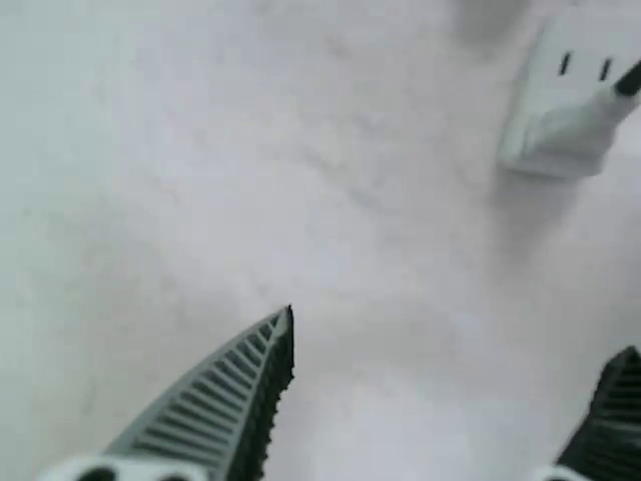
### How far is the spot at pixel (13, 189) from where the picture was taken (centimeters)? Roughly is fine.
21

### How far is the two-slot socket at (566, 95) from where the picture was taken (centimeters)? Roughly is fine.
16

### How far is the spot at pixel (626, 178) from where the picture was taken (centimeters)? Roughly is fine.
16

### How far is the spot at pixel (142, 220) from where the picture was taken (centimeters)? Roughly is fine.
20

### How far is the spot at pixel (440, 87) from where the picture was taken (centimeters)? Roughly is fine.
17

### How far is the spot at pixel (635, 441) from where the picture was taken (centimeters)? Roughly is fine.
8

